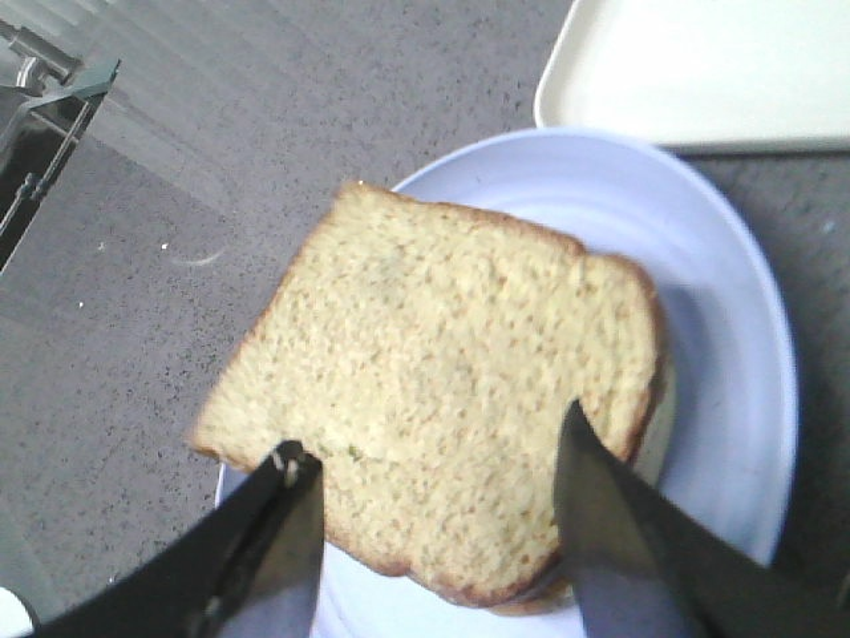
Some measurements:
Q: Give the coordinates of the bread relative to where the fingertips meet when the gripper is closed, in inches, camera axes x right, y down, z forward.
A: (0.0, -0.8, 3.3)
